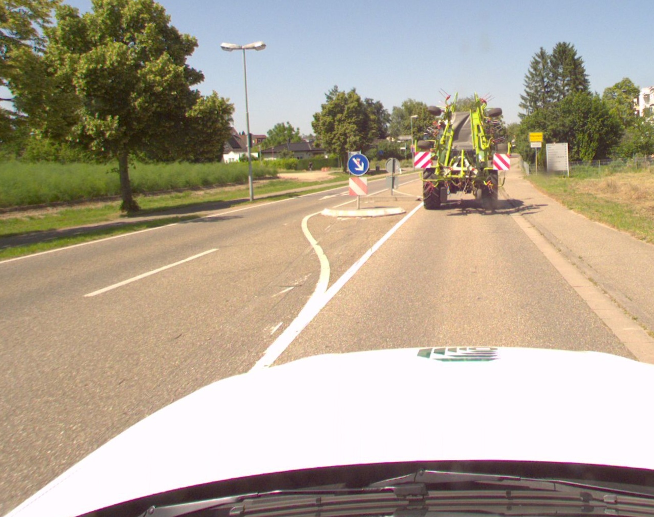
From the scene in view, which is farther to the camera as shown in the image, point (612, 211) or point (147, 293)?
point (612, 211)

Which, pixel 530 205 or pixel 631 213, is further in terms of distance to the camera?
pixel 530 205

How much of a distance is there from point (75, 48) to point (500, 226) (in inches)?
718

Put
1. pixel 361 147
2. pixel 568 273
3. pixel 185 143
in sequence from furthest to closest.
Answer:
pixel 361 147, pixel 185 143, pixel 568 273

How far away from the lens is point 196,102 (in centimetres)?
1998

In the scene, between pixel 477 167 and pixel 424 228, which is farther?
pixel 477 167

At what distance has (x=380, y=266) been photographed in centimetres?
759

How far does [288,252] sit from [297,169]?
218 ft

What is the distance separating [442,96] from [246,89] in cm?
1047

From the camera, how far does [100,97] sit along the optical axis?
1899 centimetres

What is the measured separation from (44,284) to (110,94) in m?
13.4

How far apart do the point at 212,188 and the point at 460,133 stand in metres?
28.1

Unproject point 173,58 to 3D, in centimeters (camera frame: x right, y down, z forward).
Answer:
(-616, -818, 2146)

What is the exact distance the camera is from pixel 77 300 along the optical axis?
675 cm

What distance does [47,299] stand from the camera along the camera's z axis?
692cm

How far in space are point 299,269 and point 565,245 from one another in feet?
14.5

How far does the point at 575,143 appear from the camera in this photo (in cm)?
3411

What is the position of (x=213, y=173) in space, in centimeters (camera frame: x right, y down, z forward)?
(-785, -621, 3853)

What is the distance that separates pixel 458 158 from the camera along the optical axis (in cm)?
1319

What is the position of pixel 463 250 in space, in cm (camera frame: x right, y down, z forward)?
(232, -9, 824)

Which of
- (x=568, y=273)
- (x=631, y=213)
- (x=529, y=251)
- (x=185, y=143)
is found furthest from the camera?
(x=185, y=143)

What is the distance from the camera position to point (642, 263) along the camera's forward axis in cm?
609

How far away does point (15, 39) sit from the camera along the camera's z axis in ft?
45.7
